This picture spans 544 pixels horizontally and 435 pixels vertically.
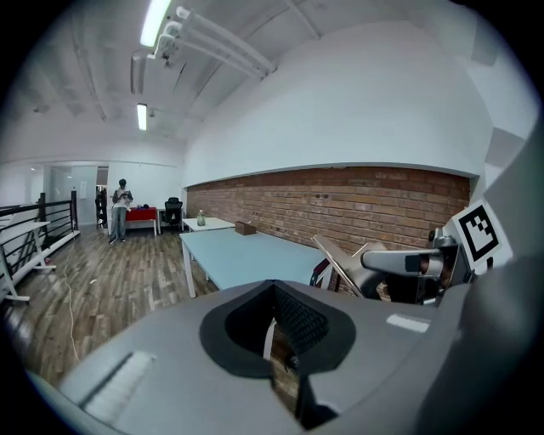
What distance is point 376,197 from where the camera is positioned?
0.71 m

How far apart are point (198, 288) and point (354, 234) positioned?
173.6cm

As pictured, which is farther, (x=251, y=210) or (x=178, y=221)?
(x=178, y=221)

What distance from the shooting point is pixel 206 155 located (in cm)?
222.2

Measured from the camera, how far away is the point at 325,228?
962 mm

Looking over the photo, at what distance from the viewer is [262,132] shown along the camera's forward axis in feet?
3.94

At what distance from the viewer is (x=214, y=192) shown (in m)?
2.24

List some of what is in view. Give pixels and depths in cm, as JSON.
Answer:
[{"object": "tilted thin slab", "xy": [336, 263], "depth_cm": 17.1}]

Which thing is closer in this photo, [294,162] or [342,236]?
[342,236]

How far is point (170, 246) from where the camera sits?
2.35 m

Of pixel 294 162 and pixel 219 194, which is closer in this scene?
pixel 294 162

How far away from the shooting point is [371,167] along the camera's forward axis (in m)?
0.72

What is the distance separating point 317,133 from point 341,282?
3.804ft

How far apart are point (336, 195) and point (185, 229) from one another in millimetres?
4317

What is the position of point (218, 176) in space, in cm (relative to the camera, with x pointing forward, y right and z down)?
(185.2, -83.8, -62.9)

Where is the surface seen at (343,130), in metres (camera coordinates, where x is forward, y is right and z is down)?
(0.703, 0.484, -0.585)

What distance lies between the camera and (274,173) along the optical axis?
4.235 feet

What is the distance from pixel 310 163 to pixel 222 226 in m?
1.27
